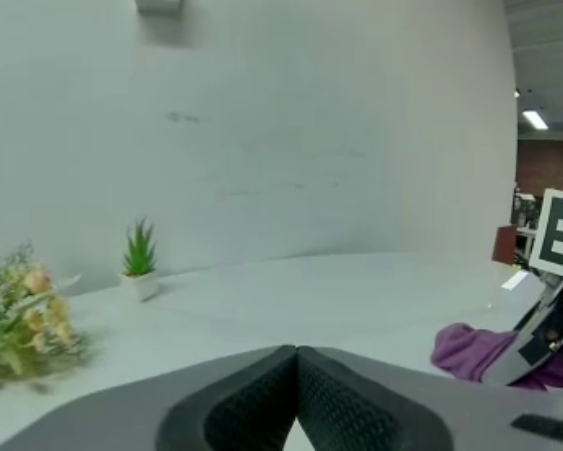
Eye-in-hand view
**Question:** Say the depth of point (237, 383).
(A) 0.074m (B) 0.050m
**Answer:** (A) 0.074m

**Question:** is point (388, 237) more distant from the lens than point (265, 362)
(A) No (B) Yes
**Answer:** (B) Yes

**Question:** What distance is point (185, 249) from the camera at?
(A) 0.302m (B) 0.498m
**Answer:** (B) 0.498m

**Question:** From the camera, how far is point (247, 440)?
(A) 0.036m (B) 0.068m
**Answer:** (B) 0.068m

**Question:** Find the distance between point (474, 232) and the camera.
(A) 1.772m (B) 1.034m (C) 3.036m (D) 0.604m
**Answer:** (B) 1.034m

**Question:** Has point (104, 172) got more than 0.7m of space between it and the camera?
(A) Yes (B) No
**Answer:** (B) No

